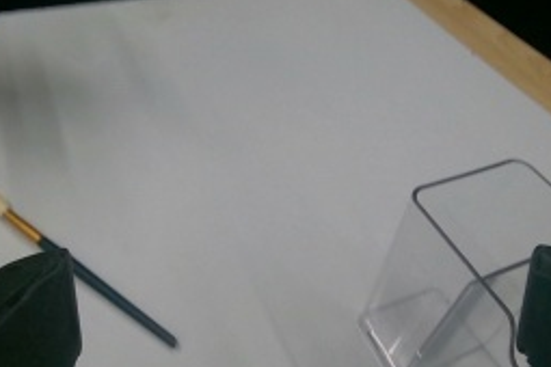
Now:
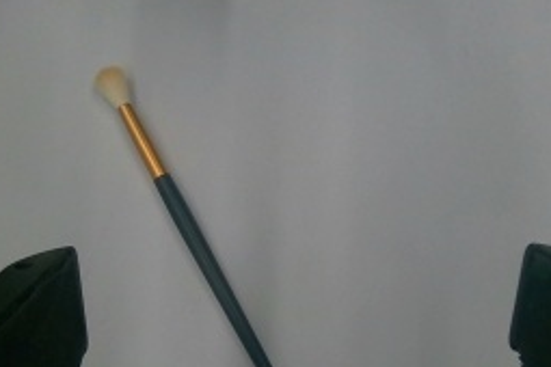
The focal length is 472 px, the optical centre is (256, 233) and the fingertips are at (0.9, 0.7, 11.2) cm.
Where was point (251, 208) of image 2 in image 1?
[112, 242]
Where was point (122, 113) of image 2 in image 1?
[7, 217]
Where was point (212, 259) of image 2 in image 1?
[95, 278]
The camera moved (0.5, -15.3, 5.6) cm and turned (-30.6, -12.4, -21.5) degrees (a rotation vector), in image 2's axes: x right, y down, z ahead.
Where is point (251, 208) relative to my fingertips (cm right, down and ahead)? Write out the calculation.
Match in image 1: (112, 242)
Lens distortion: small
Corrected for the turn = (112, 242) rotated by (30.6, 12.4, 21.5) degrees = (263, -67)
Parallax in y = -67 - 208 = -275 px
Pixels from centre = -67 - 233 = -300 px
Depth = (focal length * move down - pixels from centre * move ahead) / parallax = (472 * (-15.3) - (-300) * 5.6) / (-275) = (-7221.6 - (-1680)) / (-275) = -5541.6 / (-275) = 20.2 cm
Right of the camera = (x - centre x) * depth / focal length = (251 - 256) * 20.2 / 472 = -0.2 cm
Down from the camera = (y - centre y) * depth / focal length = (208 - 233) * 20.2 / 472 = -1.1 cm
From the fingertips = (right, down, depth) - fingertips = (-0.2, -1.1, 20.2) - (0.9, 0.7, 11.2) = (-1.1, -1.8, 9.0) cm
Between the fingers? no
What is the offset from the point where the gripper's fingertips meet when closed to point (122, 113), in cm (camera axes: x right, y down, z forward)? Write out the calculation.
Match in image 1: (7, 217)
Lens distortion: small
Corrected for the turn = (7, 217) rotated by (30.6, 12.4, 21.5) degrees = (162, -140)
Parallax in y = -140 - 113 = -253 px
Pixels from centre = -140 - 233 = -373 px
Depth = (focal length * move down - pixels from centre * move ahead) / parallax = (472 * (-15.3) - (-373) * 5.6) / (-253) = (-7221.6 - (-2088.8)) / (-253) = -5132.8 / (-253) = 20.3 cm
Right of the camera = (x - centre x) * depth / focal length = (122 - 256) * 20.3 / 472 = -5.8 cm
Down from the camera = (y - centre y) * depth / focal length = (113 - 233) * 20.3 / 472 = -5.2 cm
From the fingertips = (right, down, depth) - fingertips = (-5.8, -5.2, 20.3) - (0.9, 0.7, 11.2) = (-6.7, -5.9, 9.1) cm
Between the fingers? no
